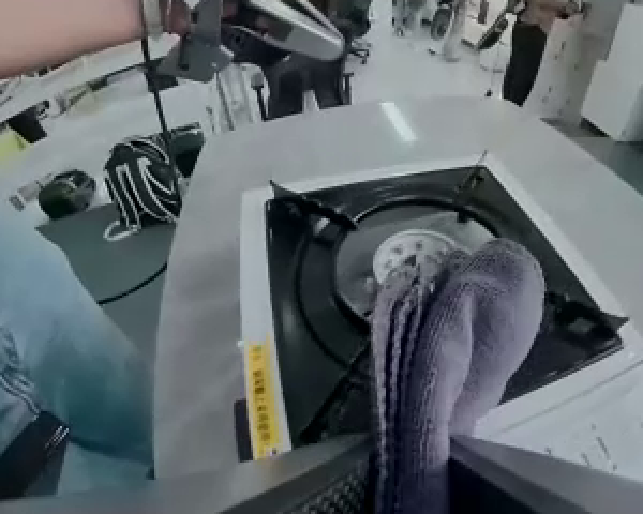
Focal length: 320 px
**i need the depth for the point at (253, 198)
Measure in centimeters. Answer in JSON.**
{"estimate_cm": 28.9}

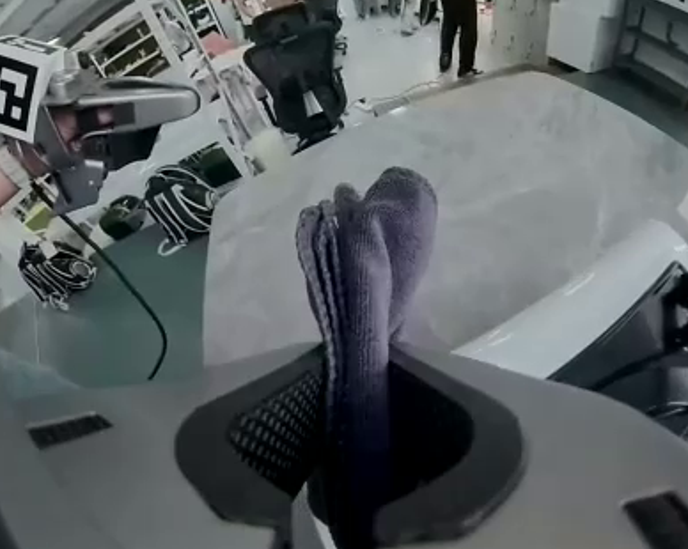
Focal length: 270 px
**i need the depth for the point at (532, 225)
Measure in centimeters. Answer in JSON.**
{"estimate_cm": 21.6}

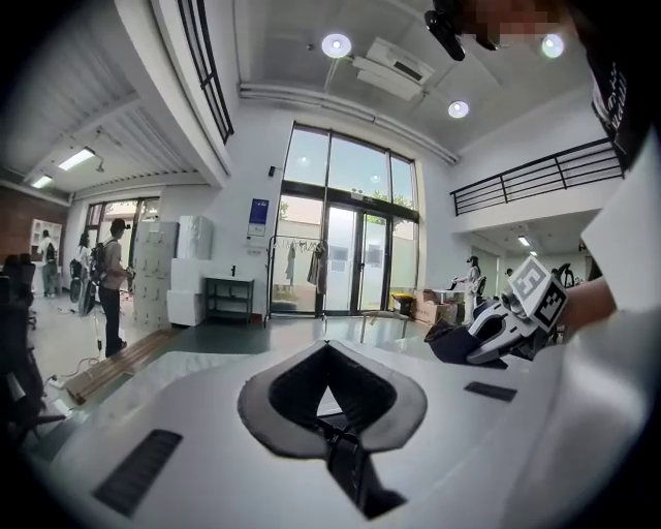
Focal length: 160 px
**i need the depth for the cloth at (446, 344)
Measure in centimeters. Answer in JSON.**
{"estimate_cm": 20.5}

